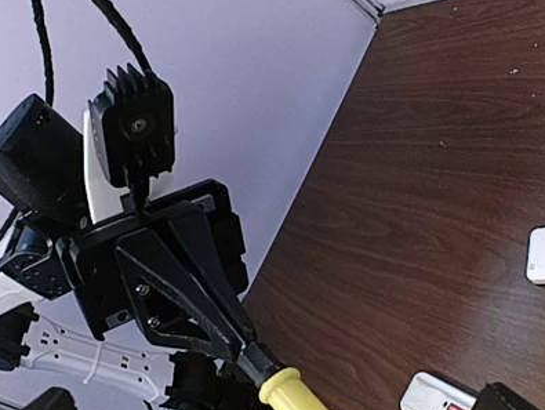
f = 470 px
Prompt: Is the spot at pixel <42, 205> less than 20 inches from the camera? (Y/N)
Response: Y

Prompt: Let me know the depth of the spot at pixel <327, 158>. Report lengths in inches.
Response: About 31.7 inches from the camera.

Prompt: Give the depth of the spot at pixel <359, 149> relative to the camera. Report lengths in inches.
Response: Depth: 29.3 inches.

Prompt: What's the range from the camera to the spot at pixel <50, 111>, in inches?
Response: About 10.5 inches from the camera.

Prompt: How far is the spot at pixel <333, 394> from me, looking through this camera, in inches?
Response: 21.9 inches.

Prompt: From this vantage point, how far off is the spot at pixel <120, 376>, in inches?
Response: The depth is 21.3 inches.

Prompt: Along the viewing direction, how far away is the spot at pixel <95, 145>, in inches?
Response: Somewhere near 8.1 inches.

